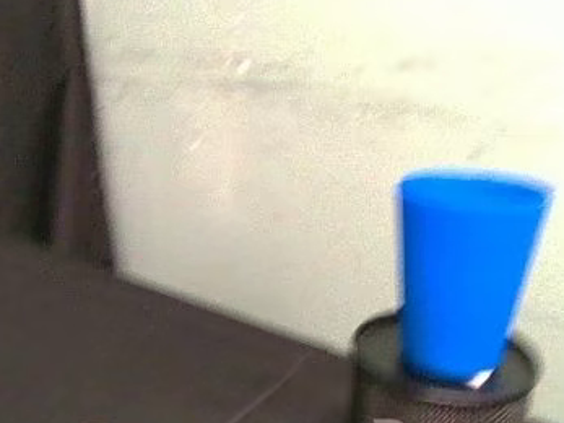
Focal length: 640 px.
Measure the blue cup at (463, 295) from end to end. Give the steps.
Physical size ≈ 9.8 cm
Opposite edges: (455, 381), (476, 173)
Size in the image = √((476 - 455)² + (381 - 173)²) = 209 px
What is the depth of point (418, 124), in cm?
68.2
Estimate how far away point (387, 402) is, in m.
0.280
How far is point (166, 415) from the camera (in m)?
0.417
